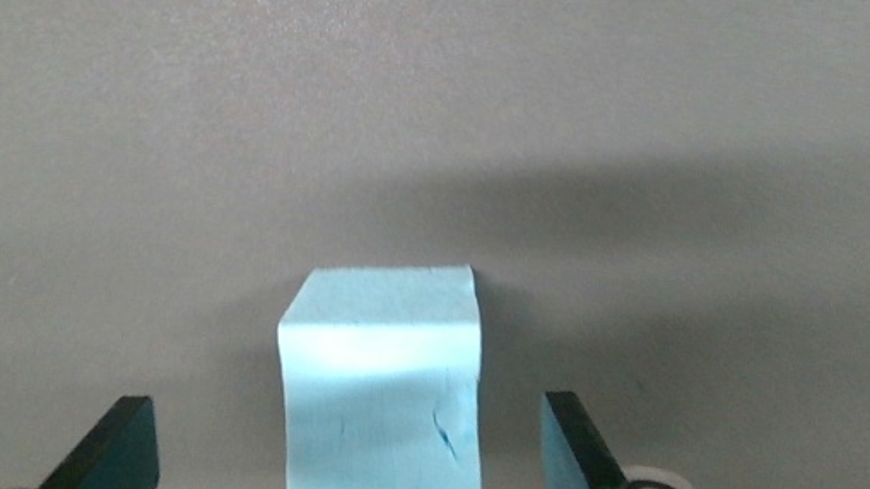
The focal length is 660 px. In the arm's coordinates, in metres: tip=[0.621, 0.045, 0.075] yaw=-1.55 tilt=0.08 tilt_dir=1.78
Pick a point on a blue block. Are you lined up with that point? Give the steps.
Blue block: pixel (378, 342)
Where the gripper would land: (359, 410)
Gap right in the picture ≈ 0.005 m
Gap up in the picture ≈ 0.019 m
Picture right, in the arm's axes = (cos(yaw), sin(yaw)) = (cos(-1.55), sin(-1.55)) = (0.021, -1.000)
Picture up, in the arm's axes = (-sin(yaw), cos(yaw)) = (1.000, 0.021)
Move = gap right * picture right + gap up * picture up = 0.005 * (0.021, -1.000) + 0.019 * (1.000, 0.021) = (0.019, -0.005) m
New position = tip + move = (0.621, 0.045) + (0.019, -0.005) = (0.640, 0.040) m
Length of the move = sqrt(0.019^2 + (-0.005)^2) = 0.01965 m
Lined up (within 0.02 m)? 0.01965 < 0.02, so yes
